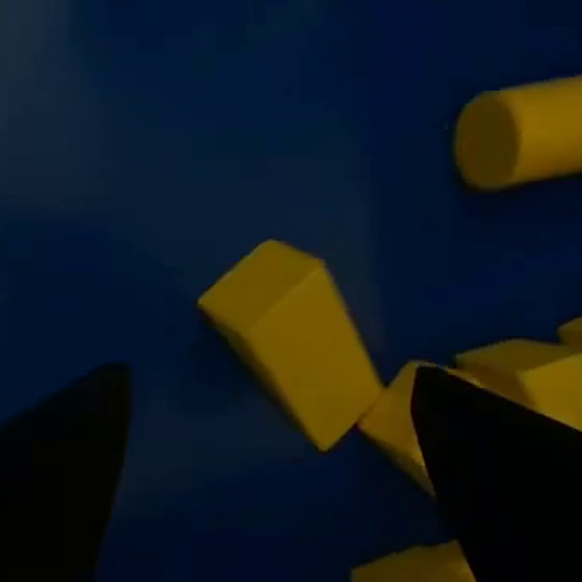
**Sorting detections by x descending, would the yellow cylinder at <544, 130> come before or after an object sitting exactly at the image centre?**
Before.

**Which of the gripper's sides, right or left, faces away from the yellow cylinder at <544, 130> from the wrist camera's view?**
Left.

